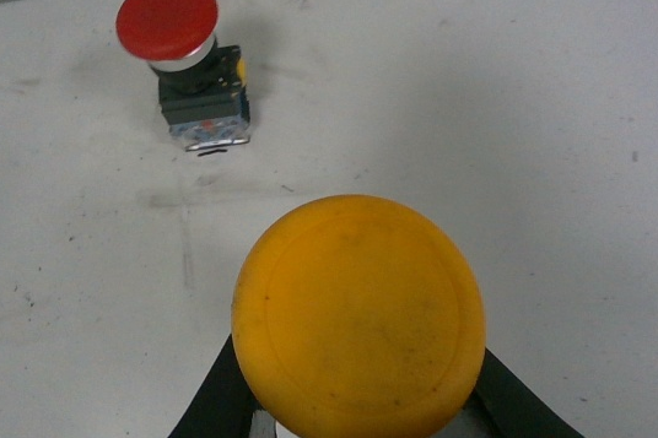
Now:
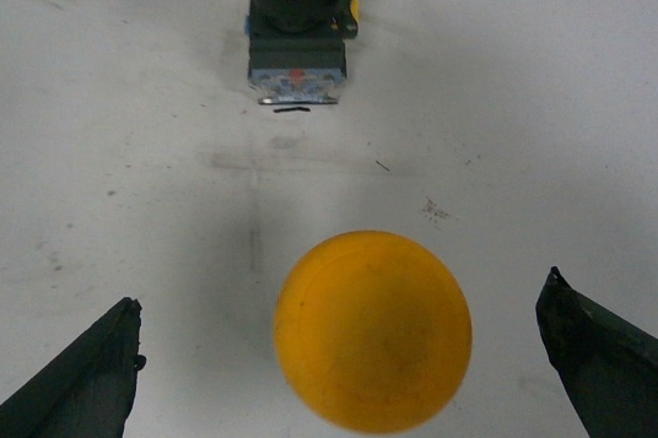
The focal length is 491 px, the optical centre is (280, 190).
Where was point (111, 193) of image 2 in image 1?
[71, 238]
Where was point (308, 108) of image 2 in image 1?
[225, 149]
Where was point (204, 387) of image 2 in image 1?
[152, 386]
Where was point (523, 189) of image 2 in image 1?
[404, 193]
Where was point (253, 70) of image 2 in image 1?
[172, 125]
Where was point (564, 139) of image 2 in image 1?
[436, 147]
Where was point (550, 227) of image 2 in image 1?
hidden
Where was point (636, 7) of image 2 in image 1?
[491, 30]
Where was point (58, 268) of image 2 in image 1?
[32, 304]
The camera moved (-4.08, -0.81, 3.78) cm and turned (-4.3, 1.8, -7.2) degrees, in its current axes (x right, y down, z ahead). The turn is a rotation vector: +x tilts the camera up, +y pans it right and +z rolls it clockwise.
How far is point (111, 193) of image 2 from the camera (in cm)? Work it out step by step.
In image 1: (71, 238)
Lens distortion: small
With the camera's turn undone = (71, 238) rotated by (4.3, -1.8, 7.2) degrees = (51, 174)
Shift in x = 51 − 111 = -60 px
Pixels from centre = 51 − 280 = -229 px
Depth = (focal length × move right − pixels from centre × move ahead) / shift = (491 × (-4.08) − (-229) × 3.78) / (-60) = (-2003.28 − (-865.62)) / (-60) = -1137.66 / (-60) = 19.0 cm
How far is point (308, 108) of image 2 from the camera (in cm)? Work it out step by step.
In image 1: (225, 149)
Lens distortion: small
With the camera's turn undone = (225, 149) rotated by (4.3, -1.8, 7.2) degrees = (217, 104)
Shift in x = 217 − 308 = -91 px
Pixels from centre = 217 − 280 = -63 px
Depth = (focal length × move right − pixels from centre × move ahead) / shift = (491 × (-4.08) − (-63) × 3.78) / (-91) = (-2003.28 − (-238.14)) / (-91) = -1765.14 / (-91) = 19.4 cm
